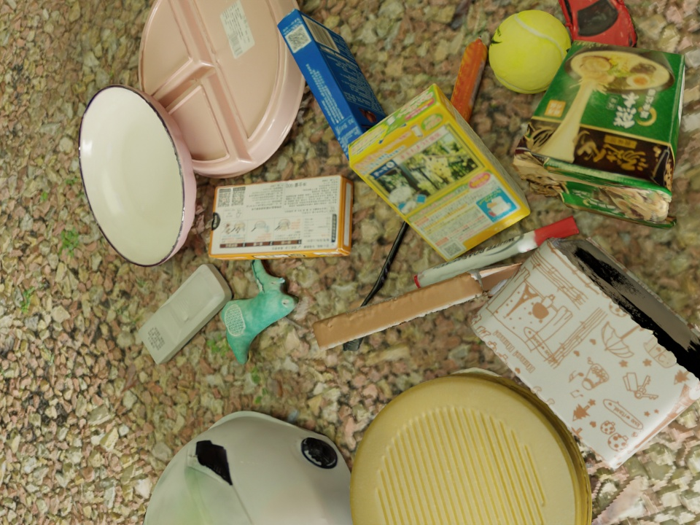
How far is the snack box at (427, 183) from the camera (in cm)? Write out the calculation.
Edge pixels: (385, 117), (486, 239)
True size: about 13.0 cm
Size in pixels = sqrt((486 - 385)^2 + (239 - 117)^2) = 158 px
Focal length: about 670 px
Distance = focal length * true size / size in pixels = 670 * 13.0 / 158 = 55.1 cm
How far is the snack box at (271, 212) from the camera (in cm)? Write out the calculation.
Edge pixels: (213, 222), (351, 217)
True size: about 13.7 cm
Size in pixels = sqrt((351 - 213)^2 + (222 - 217)^2) = 138 px
Distance = focal length * true size / size in pixels = 670 * 13.7 / 138 = 66.5 cm
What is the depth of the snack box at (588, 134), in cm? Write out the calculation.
Edge pixels: (601, 43), (601, 214)
True size: about 12.8 cm
Size in pixels = 214 - 43 = 171 px
Distance = focal length * true size / size in pixels = 670 * 12.8 / 171 = 50.2 cm
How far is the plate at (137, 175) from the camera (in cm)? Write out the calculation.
Edge pixels: (106, 87), (165, 262)
True size: about 19.8 cm
Size in pixels = sqrt((165 - 106)^2 + (262 - 87)^2) = 185 px
Distance = focal length * true size / size in pixels = 670 * 19.8 / 185 = 71.7 cm
